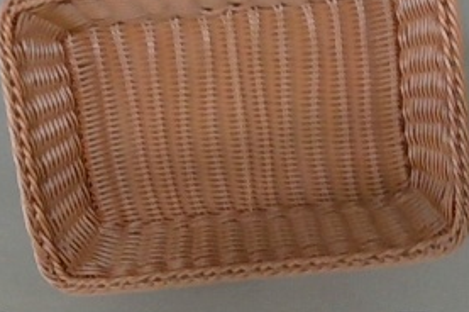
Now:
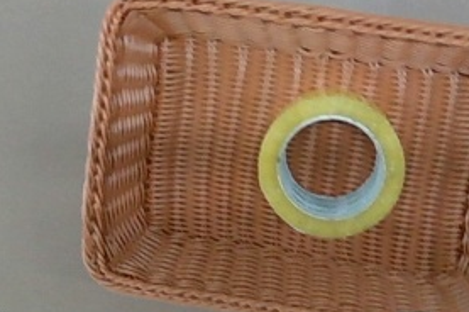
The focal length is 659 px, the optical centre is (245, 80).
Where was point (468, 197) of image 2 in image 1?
[402, 112]
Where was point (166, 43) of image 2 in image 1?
[70, 38]
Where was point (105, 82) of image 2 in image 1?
[14, 91]
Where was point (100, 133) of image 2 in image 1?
[23, 142]
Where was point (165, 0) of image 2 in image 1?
out of view
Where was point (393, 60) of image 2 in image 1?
out of view
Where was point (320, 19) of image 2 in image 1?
out of view
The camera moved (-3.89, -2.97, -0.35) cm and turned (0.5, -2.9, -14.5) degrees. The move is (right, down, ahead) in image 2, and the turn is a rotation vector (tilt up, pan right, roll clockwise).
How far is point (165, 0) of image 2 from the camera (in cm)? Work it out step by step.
Same point in image 1: out of view, so can't triangulate
Depth ~ 49.9 cm
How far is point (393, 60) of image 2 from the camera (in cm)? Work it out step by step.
Same point in image 1: out of view, so can't triangulate
Depth ~ 53.1 cm
